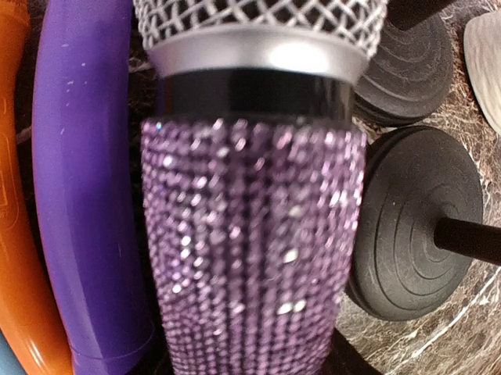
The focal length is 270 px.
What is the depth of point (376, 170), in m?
0.109
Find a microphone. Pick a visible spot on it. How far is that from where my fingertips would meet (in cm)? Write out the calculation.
Where the fingertips would meet: at (250, 330), depth: about 9.2 cm
Microphone: at (254, 150), depth: about 4.5 cm
Ahead = object depth - fingertip depth = 4.5 - 9.2 = -4.7 cm
Right of the fingertips: about -0.1 cm
Down from the fingertips: about -6.0 cm
Distance = sqrt(ahead^2 + right^2 + down^2) = sqrt((-4.7)^2 + (-0.1)^2 + (-6.0)^2) = 7.6 cm
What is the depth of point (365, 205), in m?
0.108
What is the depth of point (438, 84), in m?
0.110
